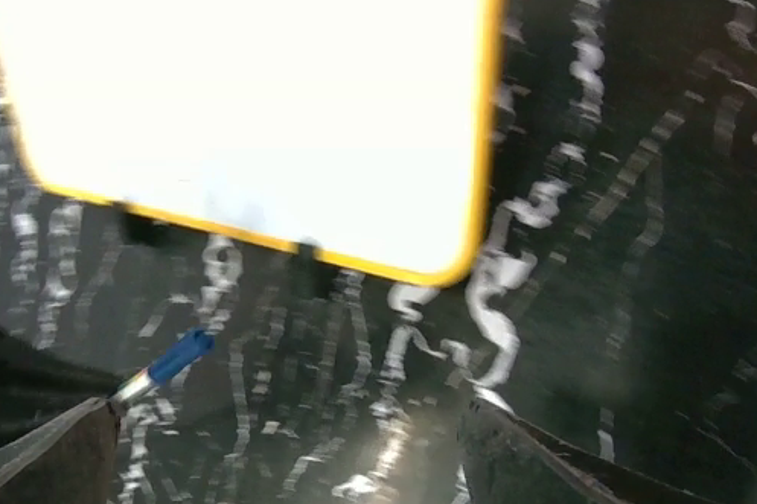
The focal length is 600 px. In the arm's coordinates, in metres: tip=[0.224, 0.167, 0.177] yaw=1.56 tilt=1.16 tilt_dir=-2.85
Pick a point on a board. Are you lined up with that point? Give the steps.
Board: at (279, 108)
Going straight down, the gripper lands at: (482, 431)
Error right in the image ~ -0.059 m
Error up in the image ~ 0.147 m
Image right, in the arm's axes = (cos(yaw), sin(yaw)) = (cos(1.56), sin(1.56)) = (0.011, 1.000)
Image up, in the arm's axes = (-sin(yaw), cos(yaw)) = (-1.000, 0.011)
Move = error right * image right + error up * image up = -0.059 * (0.011, 1.000) + 0.147 * (-1.000, 0.011) = (-0.148, -0.057) m
Target = tip + move = (0.224, 0.167) + (-0.148, -0.057) = (0.076, 0.110) m
Distance to move = sqrt((-0.148)**2 + (-0.057)**2) = 0.159 m
Lined up (within 0.02 m)? 0.159 >= 0.02, so no
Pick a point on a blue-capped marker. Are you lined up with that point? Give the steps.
Blue-capped marker: at (194, 344)
Going straight down, the gripper lands at: (482, 431)
Error right in the image ~ -0.100 m
Error up in the image ~ 0.040 m
Image right, in the arm's axes = (cos(yaw), sin(yaw)) = (cos(1.56), sin(1.56)) = (0.011, 1.000)
Image up, in the arm's axes = (-sin(yaw), cos(yaw)) = (-1.000, 0.011)
Move = error right * image right + error up * image up = -0.100 * (0.011, 1.000) + 0.040 * (-1.000, 0.011) = (-0.041, -0.100) m
Target = tip + move = (0.224, 0.167) + (-0.041, -0.100) = (0.183, 0.067) m
Distance to move = sqrt((-0.041)**2 + (-0.100)**2) = 0.108 m
Lined up (within 0.02 m)? 0.108 >= 0.02, so no
